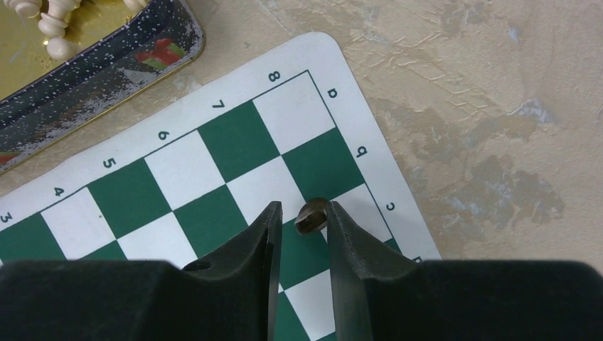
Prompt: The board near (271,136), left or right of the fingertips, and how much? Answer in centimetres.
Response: For the board near (271,136): 1.9 cm to the left.

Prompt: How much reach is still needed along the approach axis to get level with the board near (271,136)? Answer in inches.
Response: About 2.0 in, forward only.

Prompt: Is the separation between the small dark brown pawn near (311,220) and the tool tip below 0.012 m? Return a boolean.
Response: False

